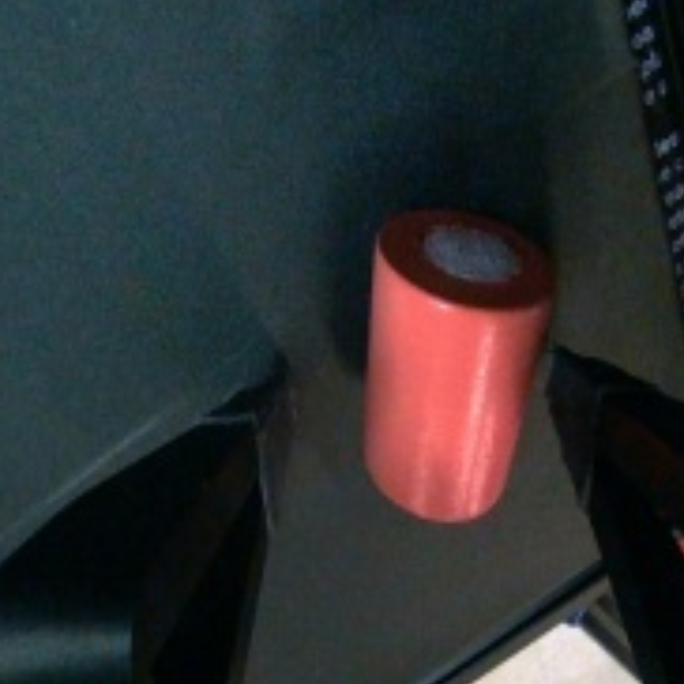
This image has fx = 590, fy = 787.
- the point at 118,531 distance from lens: 8.4 cm
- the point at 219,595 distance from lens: 11.5 cm
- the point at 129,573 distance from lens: 7.6 cm
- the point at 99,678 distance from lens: 7.3 cm
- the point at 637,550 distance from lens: 11.0 cm
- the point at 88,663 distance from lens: 7.3 cm
